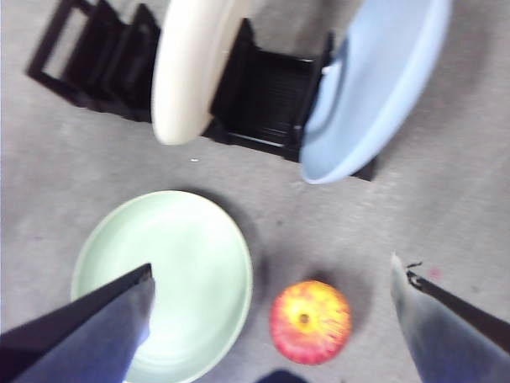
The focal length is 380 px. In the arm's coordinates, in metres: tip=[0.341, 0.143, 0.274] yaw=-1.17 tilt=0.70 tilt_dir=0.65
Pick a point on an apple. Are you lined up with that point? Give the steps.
Apple: pixel (310, 321)
Going straight down, the gripper lands at: (320, 300)
Gap right in the image ≈ -0.009 m
Gap up in the image ≈ -0.018 m
Image right, in the arm's axes = (cos(yaw), sin(yaw)) = (cos(-1.17), sin(-1.17)) = (0.390, -0.921)
Image up, in the arm's axes = (-sin(yaw), cos(yaw)) = (0.921, 0.390)
Move = gap right × image right + gap up × image up = -0.009 × (0.390, -0.921) + (-0.018) × (0.921, 0.390) = (-0.020, 0.001) m
Target = tip + move = (0.341, 0.143) + (-0.020, 0.001) = (0.321, 0.144) m
Distance to move = √((-0.020)² + 0.001²) = 0.02002 m
Lined up (within 0.02 m)? 0.02002 ≥ 0.02, so no
